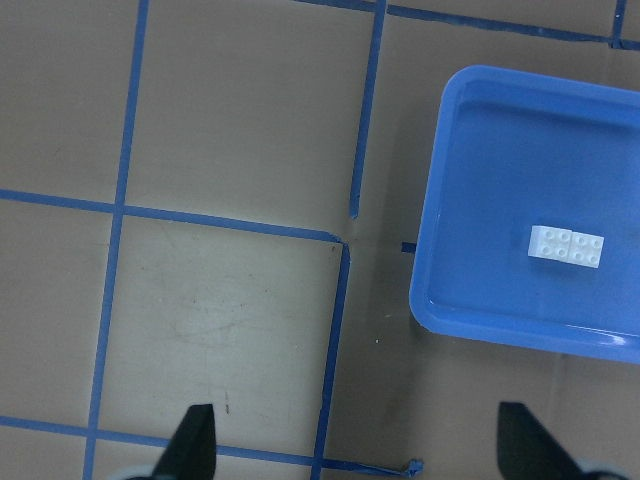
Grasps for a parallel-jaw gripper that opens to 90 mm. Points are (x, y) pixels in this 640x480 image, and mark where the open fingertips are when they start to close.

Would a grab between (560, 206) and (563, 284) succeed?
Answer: Yes

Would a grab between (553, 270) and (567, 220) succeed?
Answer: Yes

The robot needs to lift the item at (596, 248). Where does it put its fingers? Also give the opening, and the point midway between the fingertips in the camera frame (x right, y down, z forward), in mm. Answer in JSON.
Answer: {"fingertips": [[556, 270], [566, 220]], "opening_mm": 53, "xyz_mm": [247, 4, 479]}

